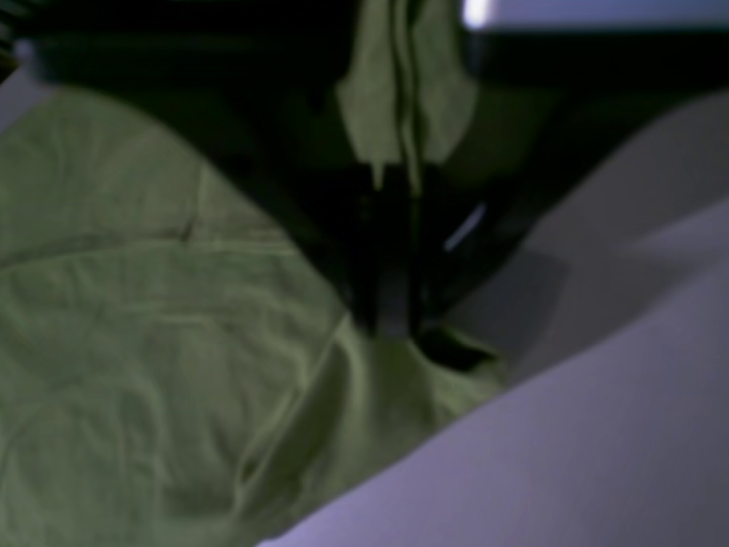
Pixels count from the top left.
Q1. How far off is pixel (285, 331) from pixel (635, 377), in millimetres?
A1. Somewhere around 138 millimetres.

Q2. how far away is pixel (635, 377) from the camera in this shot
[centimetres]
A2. Looks like 12.1 centimetres.

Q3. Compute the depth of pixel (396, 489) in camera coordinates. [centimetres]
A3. It's about 15.7 centimetres away.

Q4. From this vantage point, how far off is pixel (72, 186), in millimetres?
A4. Depth: 281 millimetres.

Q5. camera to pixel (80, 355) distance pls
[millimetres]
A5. Looks like 255 millimetres.

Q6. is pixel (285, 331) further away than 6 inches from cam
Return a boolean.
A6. True

